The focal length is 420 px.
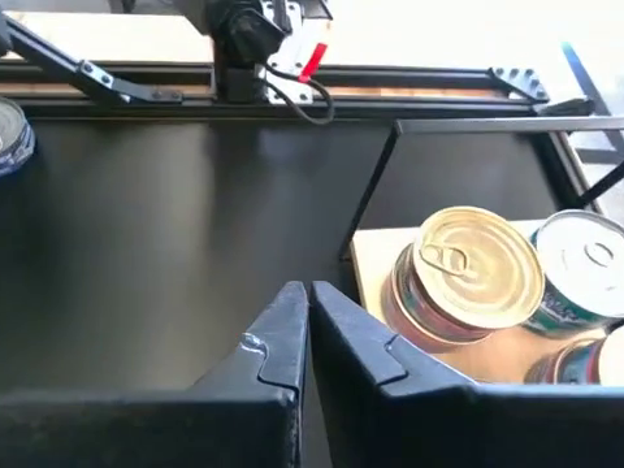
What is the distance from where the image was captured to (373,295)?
0.36m

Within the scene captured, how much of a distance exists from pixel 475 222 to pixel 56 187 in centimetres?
39.5

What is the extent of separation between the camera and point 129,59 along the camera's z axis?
19.69 inches

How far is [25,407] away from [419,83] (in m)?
0.58

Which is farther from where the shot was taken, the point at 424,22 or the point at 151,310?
the point at 424,22

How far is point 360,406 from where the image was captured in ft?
0.22

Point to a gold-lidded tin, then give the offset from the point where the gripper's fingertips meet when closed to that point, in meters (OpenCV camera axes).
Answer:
(471,265), offset (0.104, 0.003, 0.181)

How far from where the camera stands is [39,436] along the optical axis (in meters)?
0.03

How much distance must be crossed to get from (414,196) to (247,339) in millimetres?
425

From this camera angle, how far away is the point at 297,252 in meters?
0.42

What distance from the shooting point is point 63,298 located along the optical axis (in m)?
0.36

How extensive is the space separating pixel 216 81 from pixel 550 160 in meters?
0.41

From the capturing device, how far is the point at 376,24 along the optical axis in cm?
59.5

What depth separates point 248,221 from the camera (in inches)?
16.94

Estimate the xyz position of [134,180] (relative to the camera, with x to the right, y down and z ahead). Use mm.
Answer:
(-189, -57, 434)

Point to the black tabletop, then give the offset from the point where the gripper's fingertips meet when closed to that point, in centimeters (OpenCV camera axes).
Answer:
(161, 221), offset (-15.2, -3.0, 30.6)

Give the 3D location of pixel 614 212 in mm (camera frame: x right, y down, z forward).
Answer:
(1066, -76, 1591)

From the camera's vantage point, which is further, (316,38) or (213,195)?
(316,38)
